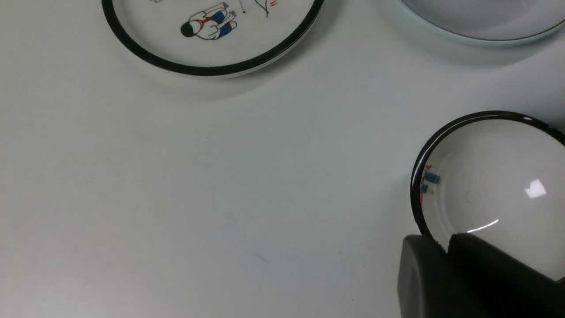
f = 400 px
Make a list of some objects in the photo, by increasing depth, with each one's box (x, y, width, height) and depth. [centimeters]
- white bowl: [411, 111, 154, 169], 28.6 cm
- white plate: [402, 0, 163, 45], 32.9 cm
- white plate: [102, 0, 222, 76], 33.5 cm

